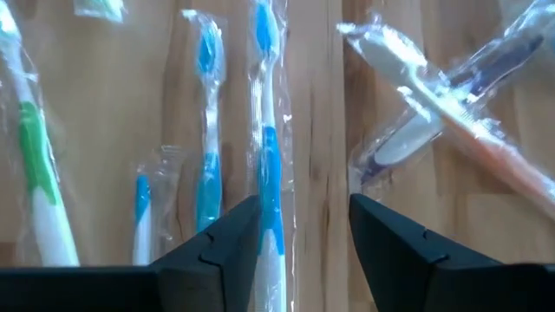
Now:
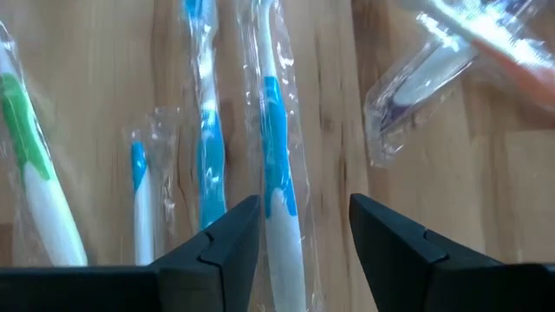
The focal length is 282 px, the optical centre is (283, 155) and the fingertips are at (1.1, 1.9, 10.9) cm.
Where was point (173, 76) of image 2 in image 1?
[181, 118]
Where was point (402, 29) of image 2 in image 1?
[386, 95]
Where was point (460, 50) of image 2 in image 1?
[432, 122]
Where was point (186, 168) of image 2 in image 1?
[186, 205]
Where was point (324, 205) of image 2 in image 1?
[308, 245]
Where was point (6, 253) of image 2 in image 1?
[5, 263]
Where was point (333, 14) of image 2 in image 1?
[327, 77]
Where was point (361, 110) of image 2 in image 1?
[345, 164]
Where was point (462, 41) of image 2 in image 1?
[433, 114]
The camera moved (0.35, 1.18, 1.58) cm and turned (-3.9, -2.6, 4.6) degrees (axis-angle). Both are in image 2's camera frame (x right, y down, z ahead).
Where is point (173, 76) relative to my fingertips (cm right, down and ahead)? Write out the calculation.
Match in image 1: (181, 118)
Lens distortion: small
With the camera's turn undone = (181, 118) rotated by (3.9, 2.6, -4.6) degrees = (191, 107)
Disparity in y = 107 − 76 = 31 px
Pixels from centre = 107 − 155 = -48 px
Depth = (focal length × move down − pixels from centre × move ahead) ÷ disparity = (282 × 1.18 − (-48) × 1.58) ÷ 31 = (332.76 − (-75.84)) ÷ 31 = 408.6 ÷ 31 = 13.2 cm
Right of the camera = (x − centre x) × depth ÷ focal length = (173 − 283) × 13.2 ÷ 282 = -5.1 cm
Down from the camera = (y − centre y) × depth ÷ focal length = (76 − 155) × 13.2 ÷ 282 = -3.7 cm
Offset = (right, down, depth) − fingertips = (-5.1, -3.7, 13.2) − (1.1, 1.9, 10.9) = (-6.2, -5.6, 2.3) cm
Is that point where the fingertips would close? no
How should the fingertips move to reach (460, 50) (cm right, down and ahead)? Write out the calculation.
Match in image 1: (432, 122)
Lens distortion: small
With the camera's turn undone = (432, 122) rotated by (3.9, 2.6, -4.6) degrees = (447, 88)
Disparity in y = 88 − 50 = 38 px
Pixels from centre = 88 − 155 = -67 px
Depth = (focal length × move down − pixels from centre × move ahead) ÷ disparity = (282 × 1.18 − (-67) × 1.58) ÷ 38 = (332.76 − (-105.86)) ÷ 38 = 438.62 ÷ 38 = 11.5 cm
Right of the camera = (x − centre x) × depth ÷ focal length = (460 − 283) × 11.5 ÷ 282 = 7.2 cm
Down from the camera = (y − centre y) × depth ÷ focal length = (50 − 155) × 11.5 ÷ 282 = -4.3 cm
Offset = (right, down, depth) − fingertips = (7.2, -4.3, 11.5) − (1.1, 1.9, 10.9) = (6.1, -6.2, 0.6) cm
Is that point where the fingertips would close? no
